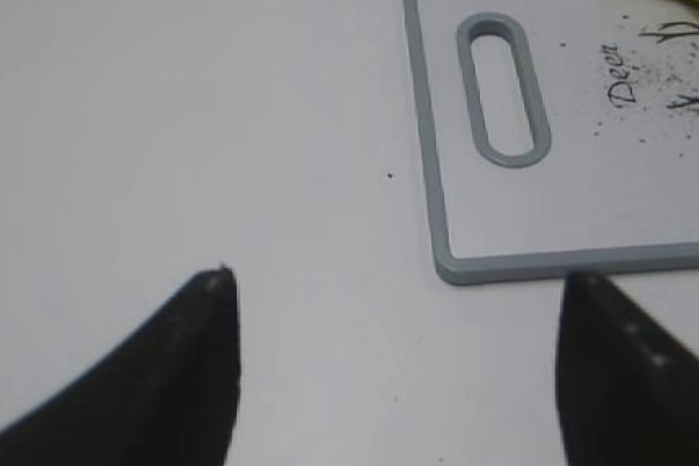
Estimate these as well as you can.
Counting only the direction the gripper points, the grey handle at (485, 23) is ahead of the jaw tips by 35.3 cm.
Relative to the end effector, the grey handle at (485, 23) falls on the right.
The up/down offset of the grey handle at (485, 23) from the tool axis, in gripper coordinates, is 3.9 cm down.
